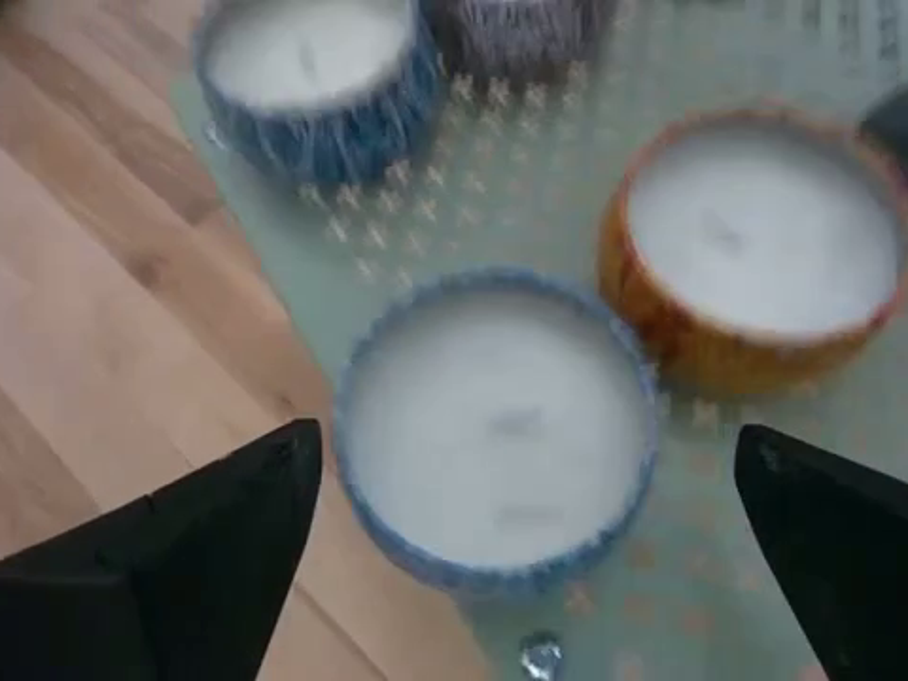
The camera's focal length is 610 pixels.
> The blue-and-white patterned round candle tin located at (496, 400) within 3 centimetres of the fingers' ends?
yes
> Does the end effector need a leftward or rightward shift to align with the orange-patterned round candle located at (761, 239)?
The orange-patterned round candle located at (761, 239) is positioned to the gripper's right.
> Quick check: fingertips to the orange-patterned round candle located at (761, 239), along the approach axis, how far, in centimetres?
To be level with the orange-patterned round candle located at (761, 239), the gripper must still advance 2.8 centimetres.
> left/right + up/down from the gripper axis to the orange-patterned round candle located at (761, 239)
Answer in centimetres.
The alignment correction needed for the orange-patterned round candle located at (761, 239) in the tool frame is 4.8 centimetres to the right and 3.2 centimetres up.
